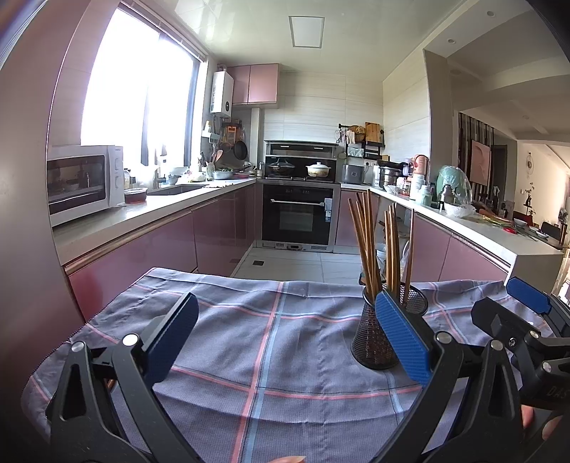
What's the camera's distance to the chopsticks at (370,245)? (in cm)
around 27.0 centimetres
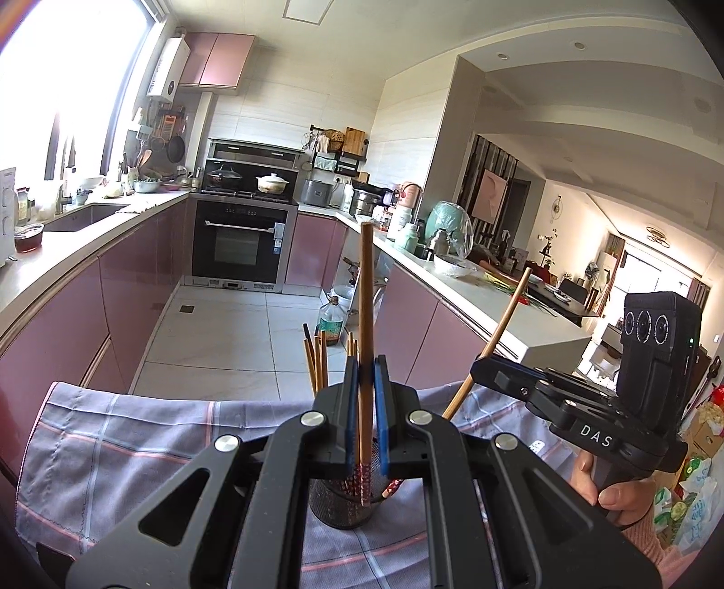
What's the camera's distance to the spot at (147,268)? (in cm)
around 114.9 centimetres
